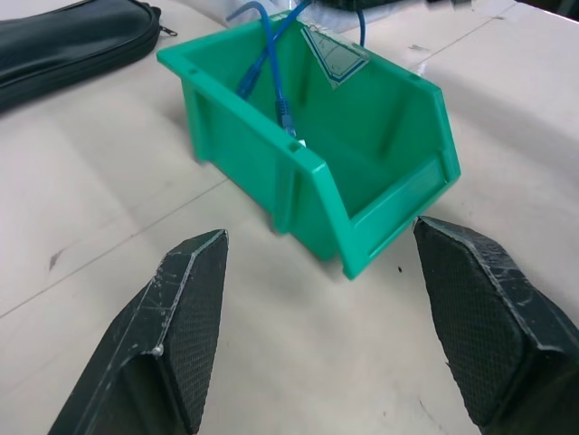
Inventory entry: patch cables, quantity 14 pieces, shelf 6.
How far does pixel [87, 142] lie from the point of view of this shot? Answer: 11.1 in
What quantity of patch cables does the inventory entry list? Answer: The entry lists 14 pieces of patch cable.
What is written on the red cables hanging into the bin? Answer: The cables going into the bin are blue, not red, and no writing on them can be made out.
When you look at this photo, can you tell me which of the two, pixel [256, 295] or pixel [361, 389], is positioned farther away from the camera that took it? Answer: Pixel [256, 295]
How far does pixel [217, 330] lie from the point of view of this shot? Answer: 3.6 in
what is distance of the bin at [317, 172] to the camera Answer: 6.5 in
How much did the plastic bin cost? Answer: The photo can't show that.
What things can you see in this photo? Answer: There is an open plastic bin with cables in it, a zippered case, a pale surface and two dark gripper fingers.
